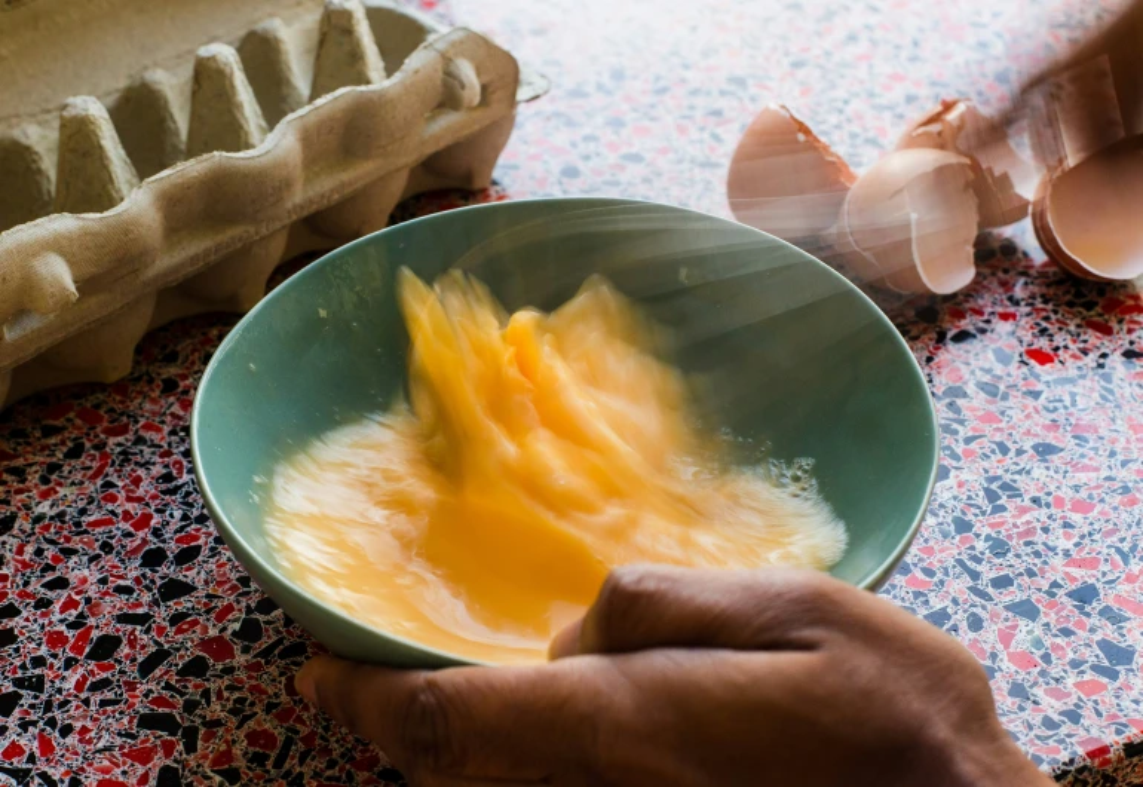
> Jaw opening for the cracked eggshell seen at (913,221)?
4.1 cm
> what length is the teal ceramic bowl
17.3 cm
